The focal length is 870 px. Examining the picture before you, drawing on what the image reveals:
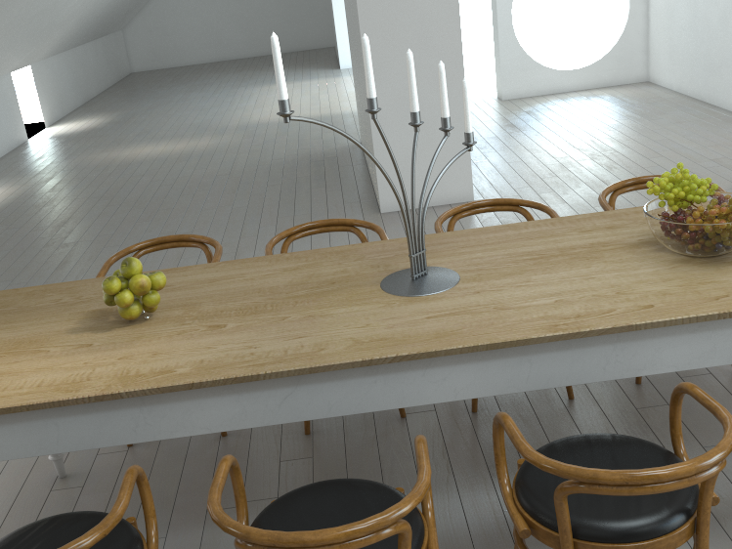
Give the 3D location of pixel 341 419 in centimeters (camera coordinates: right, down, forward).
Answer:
(-10, 62, 368)

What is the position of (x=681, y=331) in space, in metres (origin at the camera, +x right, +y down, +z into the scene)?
(0.89, 0.16, 2.45)

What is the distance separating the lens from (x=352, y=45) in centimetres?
786

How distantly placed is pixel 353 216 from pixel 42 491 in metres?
3.55

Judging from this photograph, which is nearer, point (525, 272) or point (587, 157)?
point (525, 272)

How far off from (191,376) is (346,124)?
310 inches

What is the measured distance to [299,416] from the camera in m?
2.46

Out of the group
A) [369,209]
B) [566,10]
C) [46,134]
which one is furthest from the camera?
[566,10]

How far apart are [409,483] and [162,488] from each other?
0.96 meters

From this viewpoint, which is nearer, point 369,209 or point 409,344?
point 409,344

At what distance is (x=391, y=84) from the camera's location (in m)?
6.17

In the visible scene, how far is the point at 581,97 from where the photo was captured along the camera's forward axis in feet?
32.4

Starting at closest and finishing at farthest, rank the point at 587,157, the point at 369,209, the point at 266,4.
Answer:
the point at 369,209, the point at 587,157, the point at 266,4

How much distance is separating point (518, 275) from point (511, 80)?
25.7 feet

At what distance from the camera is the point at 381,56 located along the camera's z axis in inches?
240

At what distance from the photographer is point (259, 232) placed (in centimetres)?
638

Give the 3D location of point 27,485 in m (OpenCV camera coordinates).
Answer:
(-1.36, 0.85, 3.47)

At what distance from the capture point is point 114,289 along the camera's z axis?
272cm

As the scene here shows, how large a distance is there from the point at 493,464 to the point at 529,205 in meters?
1.21

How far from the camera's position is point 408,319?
8.49ft

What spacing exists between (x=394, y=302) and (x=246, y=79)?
13.0 meters

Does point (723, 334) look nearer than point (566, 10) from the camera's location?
Yes

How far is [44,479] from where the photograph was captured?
3.50 m
